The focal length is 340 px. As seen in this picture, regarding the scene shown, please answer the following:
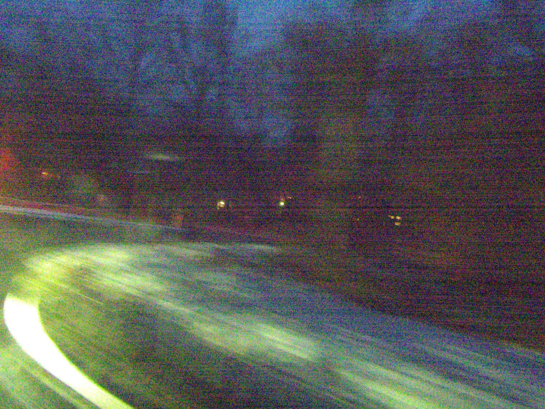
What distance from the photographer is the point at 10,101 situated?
28526 mm

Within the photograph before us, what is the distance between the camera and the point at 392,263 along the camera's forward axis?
10.3m

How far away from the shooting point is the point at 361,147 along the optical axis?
20.6 feet

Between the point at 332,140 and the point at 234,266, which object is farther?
the point at 234,266

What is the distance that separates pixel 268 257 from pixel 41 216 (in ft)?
45.0

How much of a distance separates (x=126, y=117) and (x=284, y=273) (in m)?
27.6

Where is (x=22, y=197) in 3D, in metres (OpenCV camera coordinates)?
(-21.07, -0.57, 28.33)

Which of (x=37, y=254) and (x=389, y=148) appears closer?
(x=389, y=148)

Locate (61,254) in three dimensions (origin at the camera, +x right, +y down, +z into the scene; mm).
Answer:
(-4731, 1091, 7513)

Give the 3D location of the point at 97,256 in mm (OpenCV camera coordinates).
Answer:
(-3590, 1035, 6898)

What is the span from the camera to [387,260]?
10689 mm

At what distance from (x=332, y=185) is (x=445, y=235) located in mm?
2168

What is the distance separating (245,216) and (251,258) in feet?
68.3

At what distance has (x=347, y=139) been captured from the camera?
646cm

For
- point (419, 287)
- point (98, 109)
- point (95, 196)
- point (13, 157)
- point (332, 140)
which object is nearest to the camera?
point (332, 140)

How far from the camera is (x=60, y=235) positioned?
10672 millimetres

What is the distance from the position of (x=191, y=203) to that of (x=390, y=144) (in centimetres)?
2340

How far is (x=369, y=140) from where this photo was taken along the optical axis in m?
5.66

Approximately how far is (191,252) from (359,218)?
2109 cm

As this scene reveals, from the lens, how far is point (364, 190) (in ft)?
92.6

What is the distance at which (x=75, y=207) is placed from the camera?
81.6 ft

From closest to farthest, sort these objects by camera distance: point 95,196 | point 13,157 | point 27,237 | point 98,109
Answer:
1. point 27,237
2. point 95,196
3. point 13,157
4. point 98,109
